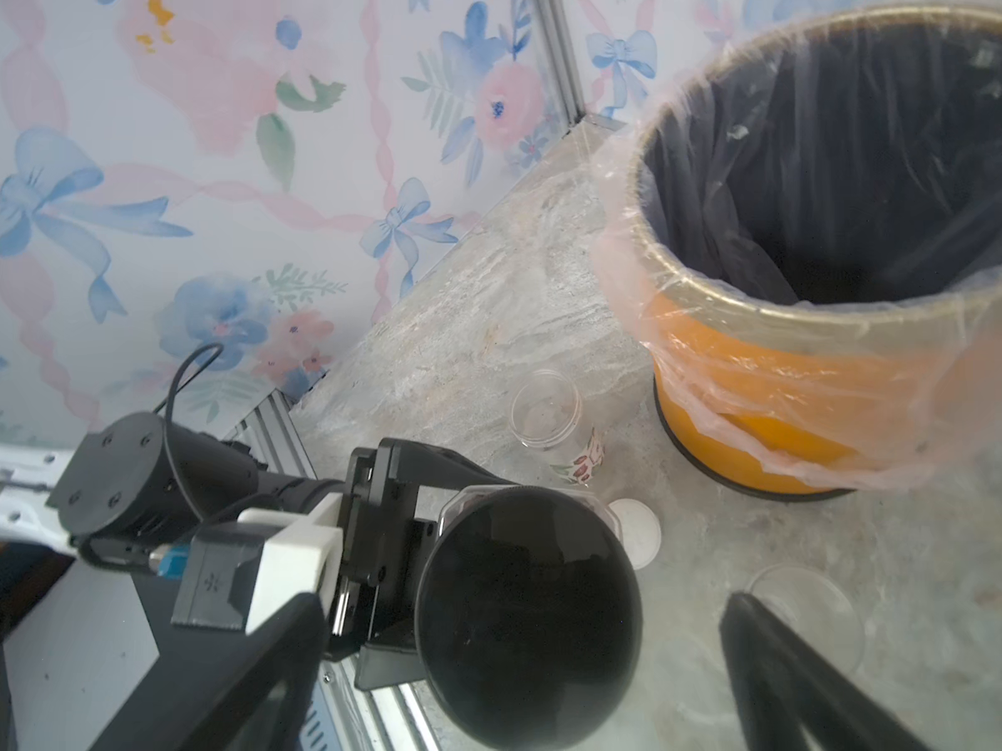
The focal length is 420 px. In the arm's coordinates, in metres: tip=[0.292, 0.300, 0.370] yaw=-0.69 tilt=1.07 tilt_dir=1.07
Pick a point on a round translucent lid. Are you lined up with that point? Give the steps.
Round translucent lid: at (817, 604)
Where the gripper would land if lowered straight down: (599, 636)
Offset right in the image ~ 0.138 m
Offset up in the image ~ 0.035 m
Image right, in the arm's axes = (cos(yaw), sin(yaw)) = (cos(-0.69), sin(-0.69)) = (0.771, -0.637)
Image up, in the arm's axes = (-sin(yaw), cos(yaw)) = (0.637, 0.771)
Move = offset right * image right + offset up * image up = 0.138 * (0.771, -0.637) + 0.035 * (0.637, 0.771) = (0.129, -0.061) m
Target = tip + move = (0.292, 0.300) + (0.129, -0.061) = (0.421, 0.239) m
Length of the move = sqrt(0.129**2 + (-0.061)**2) = 0.143 m
Lined up (within 0.02 m)? 0.143 >= 0.02, so no
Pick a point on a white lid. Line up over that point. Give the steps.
White lid: at (635, 532)
Where the gripper would land if lowered straight down: (599, 636)
Offset right in the image ~ -0.006 m (measured parallel to the ground, though from here the point appears right of the landing spot)
Offset up in the image ~ 0.098 m
Image right, in the arm's axes = (cos(yaw), sin(yaw)) = (cos(-0.69), sin(-0.69)) = (0.771, -0.637)
Image up, in the arm's axes = (-sin(yaw), cos(yaw)) = (0.637, 0.771)
Move = offset right * image right + offset up * image up = -0.006 * (0.771, -0.637) + 0.098 * (0.637, 0.771) = (0.058, 0.079) m
Target = tip + move = (0.292, 0.300) + (0.058, 0.079) = (0.350, 0.379) m
Length of the move = sqrt(0.058**2 + 0.079**2) = 0.098 m
Lined up already (within 0.02 m)? 0.098 >= 0.02, so no
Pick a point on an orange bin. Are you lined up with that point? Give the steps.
Orange bin: at (720, 371)
Where the gripper would land if lowered straight down: (599, 636)
Offset right in the image ~ 0.072 m
Offset up in the image ~ 0.124 m
Image right, in the arm's axes = (cos(yaw), sin(yaw)) = (cos(-0.69), sin(-0.69)) = (0.771, -0.637)
Image up, in the arm's axes = (-sin(yaw), cos(yaw)) = (0.637, 0.771)
Move = offset right * image right + offset up * image up = 0.072 * (0.771, -0.637) + 0.124 * (0.637, 0.771) = (0.135, 0.050) m
Target = tip + move = (0.292, 0.300) + (0.135, 0.050) = (0.427, 0.350) m
Length of the move = sqrt(0.135**2 + 0.050**2) = 0.144 m
Lined up (within 0.02 m)? 0.144 >= 0.02, so no
